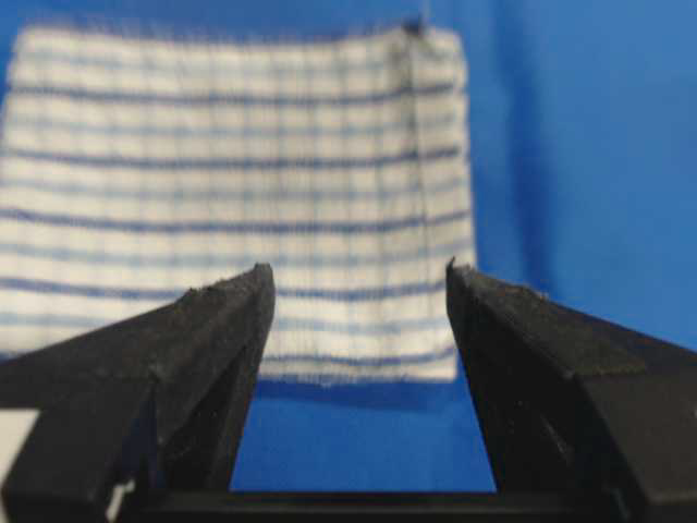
The spot at pixel <566, 51> vs the spot at pixel <412, 455>: is the first one farther from the camera? -> yes
How far away does the spot at pixel <508, 104> sit from the point where this was shot in centimetres? -> Measured from the camera, the spot at pixel <508, 104> is 30.0 cm away.
please estimate depth for the spot at pixel <599, 87>
Use centimetres. -> In camera coordinates, the spot at pixel <599, 87> has a depth of 30.6 cm.
